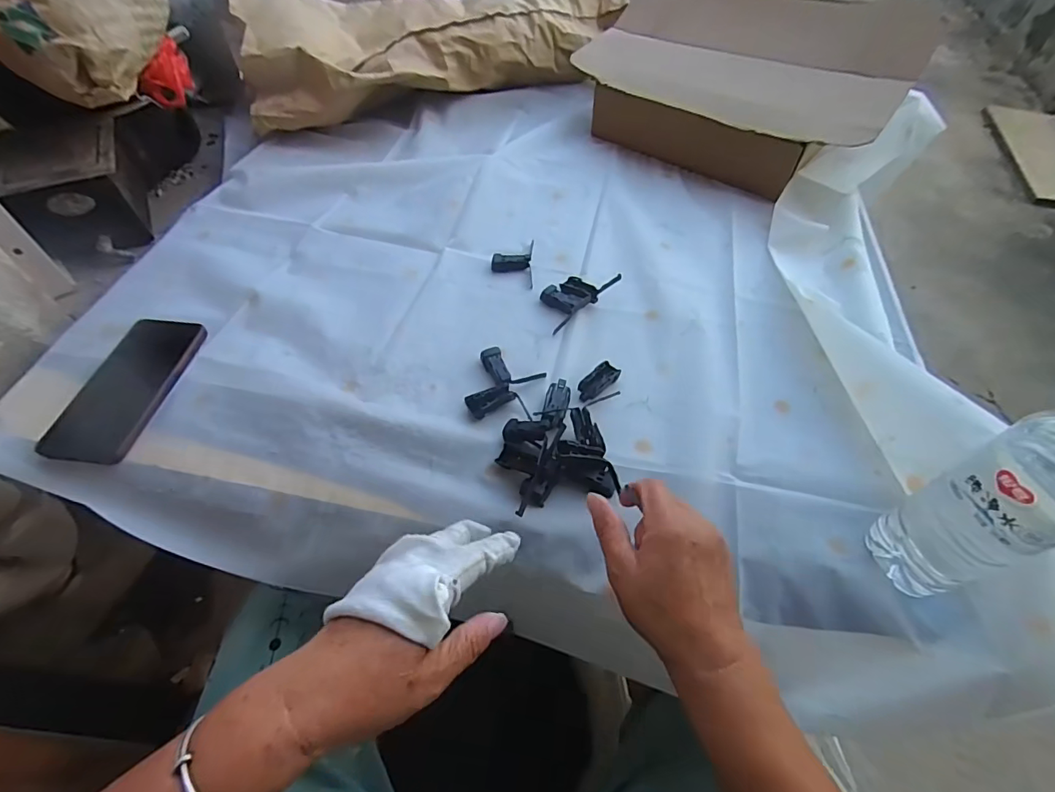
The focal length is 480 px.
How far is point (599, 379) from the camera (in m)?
0.468
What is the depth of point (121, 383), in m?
0.467
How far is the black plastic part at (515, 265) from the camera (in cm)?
58.9
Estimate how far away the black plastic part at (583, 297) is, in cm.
54.6
